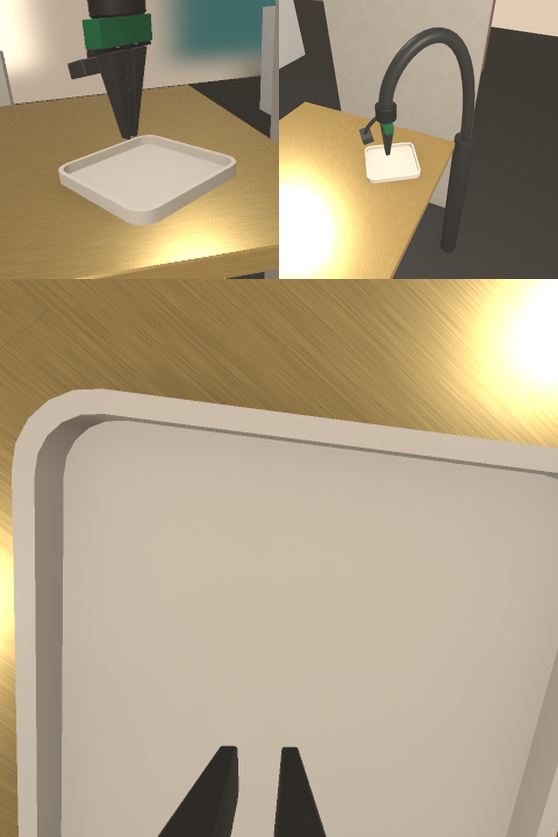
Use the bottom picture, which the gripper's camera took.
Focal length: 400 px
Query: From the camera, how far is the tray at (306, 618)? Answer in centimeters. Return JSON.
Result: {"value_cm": 14.3}
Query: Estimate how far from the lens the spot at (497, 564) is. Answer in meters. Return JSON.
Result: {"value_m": 0.135}
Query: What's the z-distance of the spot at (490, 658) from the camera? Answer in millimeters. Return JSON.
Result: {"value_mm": 142}
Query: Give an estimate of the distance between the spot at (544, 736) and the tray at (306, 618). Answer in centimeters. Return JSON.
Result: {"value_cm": 9.6}
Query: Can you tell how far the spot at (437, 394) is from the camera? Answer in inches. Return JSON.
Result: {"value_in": 5.0}
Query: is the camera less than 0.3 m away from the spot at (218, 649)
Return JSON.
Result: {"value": true}
